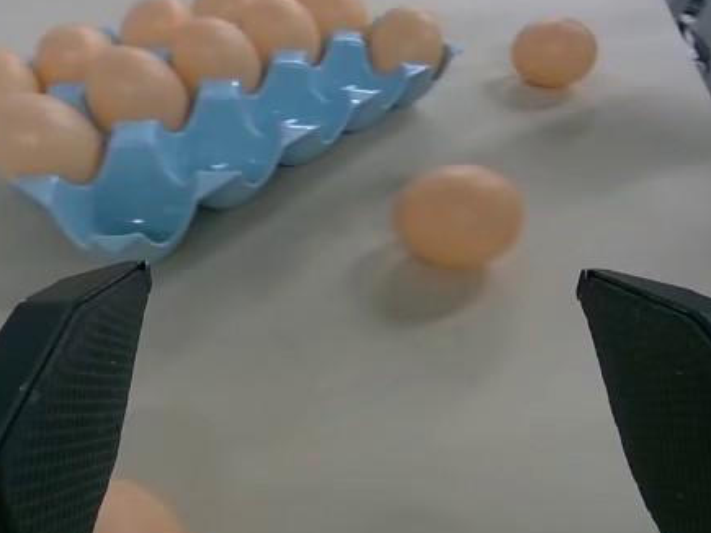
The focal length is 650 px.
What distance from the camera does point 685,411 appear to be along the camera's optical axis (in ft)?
0.256

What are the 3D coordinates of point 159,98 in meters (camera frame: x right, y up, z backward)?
(-0.078, 0.067, -0.250)

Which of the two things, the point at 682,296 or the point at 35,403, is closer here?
the point at 35,403

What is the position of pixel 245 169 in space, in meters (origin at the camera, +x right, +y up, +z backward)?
(-0.044, 0.039, -0.256)

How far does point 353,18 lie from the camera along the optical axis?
32.6cm

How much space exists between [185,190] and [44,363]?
0.572 ft

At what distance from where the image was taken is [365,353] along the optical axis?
21.6 cm

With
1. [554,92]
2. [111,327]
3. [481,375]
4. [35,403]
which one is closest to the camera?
[35,403]

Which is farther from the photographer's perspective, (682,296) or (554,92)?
(554,92)

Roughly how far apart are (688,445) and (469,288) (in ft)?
0.552

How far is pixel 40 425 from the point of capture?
2.49 inches

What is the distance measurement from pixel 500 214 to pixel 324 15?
0.512 ft

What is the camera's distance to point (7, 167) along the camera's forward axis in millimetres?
217

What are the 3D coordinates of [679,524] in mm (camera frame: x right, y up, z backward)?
(38, -31, -79)

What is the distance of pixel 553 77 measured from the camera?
0.375 metres

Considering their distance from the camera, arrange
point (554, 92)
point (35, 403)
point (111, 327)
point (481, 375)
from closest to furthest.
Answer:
1. point (35, 403)
2. point (111, 327)
3. point (481, 375)
4. point (554, 92)

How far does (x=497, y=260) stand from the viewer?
0.847 feet

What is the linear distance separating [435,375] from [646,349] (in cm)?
12.8

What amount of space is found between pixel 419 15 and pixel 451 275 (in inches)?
5.94

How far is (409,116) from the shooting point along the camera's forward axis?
0.346 meters

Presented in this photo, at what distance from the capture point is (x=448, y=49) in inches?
13.25

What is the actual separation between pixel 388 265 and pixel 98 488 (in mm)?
180

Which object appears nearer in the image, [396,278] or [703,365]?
[703,365]
